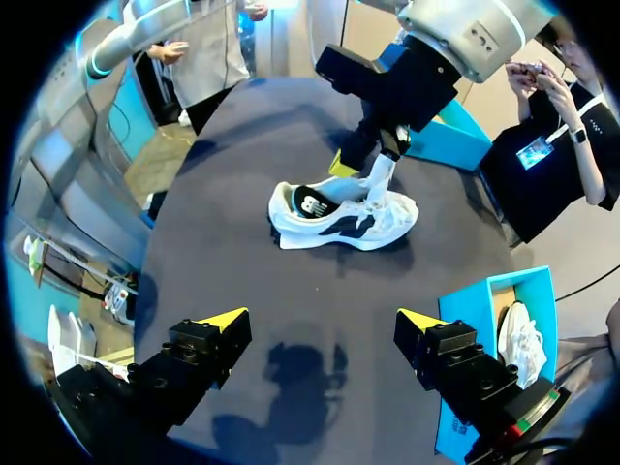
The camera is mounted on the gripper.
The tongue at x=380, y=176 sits 11.7in from the camera.
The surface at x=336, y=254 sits 15.0in from the camera.
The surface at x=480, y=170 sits 21.8in from the camera.
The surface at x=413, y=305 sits 13.7in from the camera.
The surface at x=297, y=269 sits 14.2in from the camera.
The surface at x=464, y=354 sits 2.4in from the camera.
